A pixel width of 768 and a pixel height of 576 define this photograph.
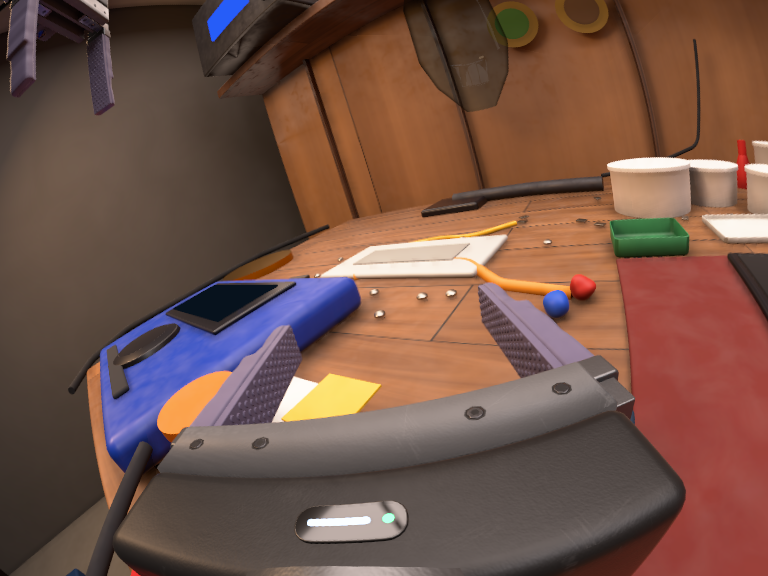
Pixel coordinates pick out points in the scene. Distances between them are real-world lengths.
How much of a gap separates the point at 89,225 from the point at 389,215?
4.962 ft

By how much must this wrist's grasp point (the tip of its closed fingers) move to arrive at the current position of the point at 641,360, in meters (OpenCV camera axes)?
(0.205, 0.037, 0.012)

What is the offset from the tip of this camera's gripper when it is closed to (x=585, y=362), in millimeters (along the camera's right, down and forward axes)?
(59, 1, -103)

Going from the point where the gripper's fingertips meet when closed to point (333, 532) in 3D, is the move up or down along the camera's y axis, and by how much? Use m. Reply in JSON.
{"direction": "down", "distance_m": 0.017}

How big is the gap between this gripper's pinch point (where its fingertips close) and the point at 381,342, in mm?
194

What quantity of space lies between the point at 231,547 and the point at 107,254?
182.2 centimetres

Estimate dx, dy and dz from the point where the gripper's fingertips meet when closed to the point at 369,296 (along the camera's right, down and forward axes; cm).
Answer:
(-2.5, -0.7, 33.7)

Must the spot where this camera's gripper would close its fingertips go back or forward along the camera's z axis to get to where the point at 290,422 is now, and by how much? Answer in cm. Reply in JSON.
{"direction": "back", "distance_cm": 11.0}

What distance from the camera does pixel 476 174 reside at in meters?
1.155

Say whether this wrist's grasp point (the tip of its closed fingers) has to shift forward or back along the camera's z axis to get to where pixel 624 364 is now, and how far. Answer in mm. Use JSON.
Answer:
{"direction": "forward", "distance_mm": 24}

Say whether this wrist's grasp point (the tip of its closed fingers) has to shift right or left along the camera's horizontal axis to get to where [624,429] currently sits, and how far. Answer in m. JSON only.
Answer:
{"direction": "right", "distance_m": 0.043}

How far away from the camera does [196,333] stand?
0.433m

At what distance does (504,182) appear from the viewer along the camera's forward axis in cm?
114.1

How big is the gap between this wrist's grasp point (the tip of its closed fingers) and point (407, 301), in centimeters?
27.7

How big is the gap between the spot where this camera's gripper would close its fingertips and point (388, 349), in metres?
0.176

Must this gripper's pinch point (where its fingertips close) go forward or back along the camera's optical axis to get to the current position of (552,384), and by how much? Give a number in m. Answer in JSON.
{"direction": "back", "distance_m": 0.120}

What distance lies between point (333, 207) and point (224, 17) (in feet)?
3.679

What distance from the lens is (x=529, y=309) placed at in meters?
0.130

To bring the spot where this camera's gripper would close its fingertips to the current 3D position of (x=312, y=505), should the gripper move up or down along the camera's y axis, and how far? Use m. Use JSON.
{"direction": "down", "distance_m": 0.017}

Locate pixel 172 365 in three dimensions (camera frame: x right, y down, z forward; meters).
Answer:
(-0.270, 0.099, 0.342)
